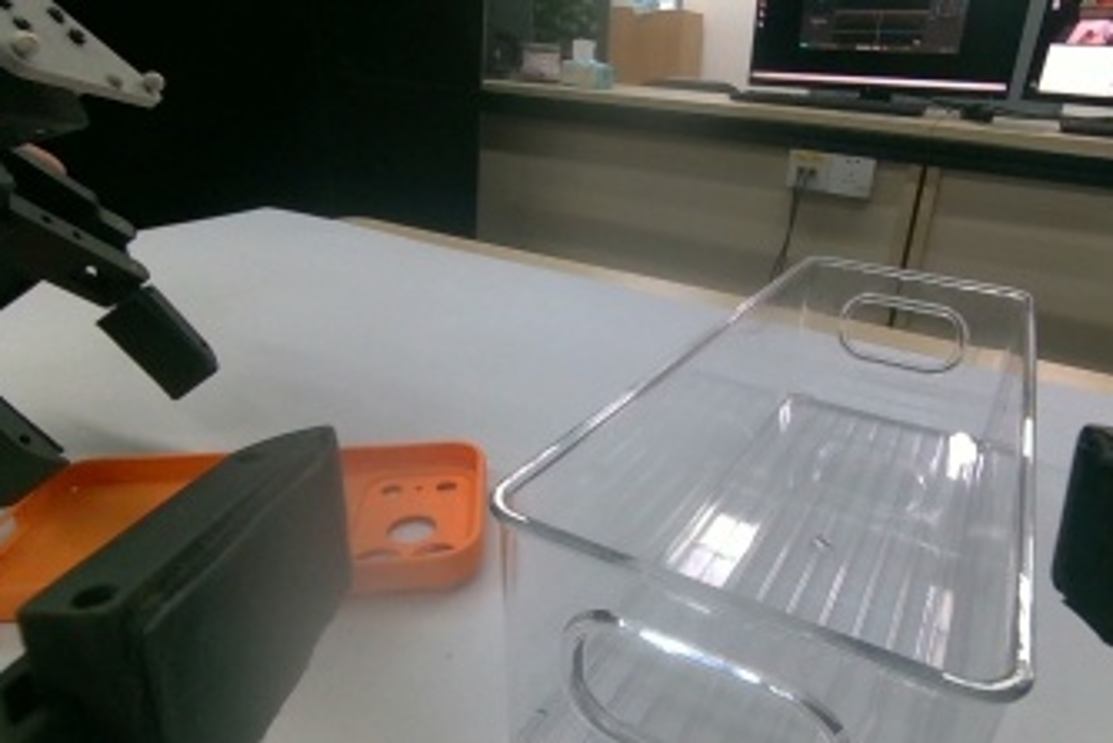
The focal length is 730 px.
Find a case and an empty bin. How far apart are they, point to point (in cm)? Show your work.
Case: pixel (414, 501), depth ≈ 26.7 cm
Empty bin: pixel (798, 501), depth ≈ 28.4 cm
Gap in the image plane ≈ 14.5 cm
Depth gap = 28.4 − 26.7 = 1.7 cm
Distance = √(gap in the image plane² + depth gap²) = √(14.5² + 1.7²) = 14.6 cm
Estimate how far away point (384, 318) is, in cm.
43.8
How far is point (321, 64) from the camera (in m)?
1.439
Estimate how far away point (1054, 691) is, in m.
0.204
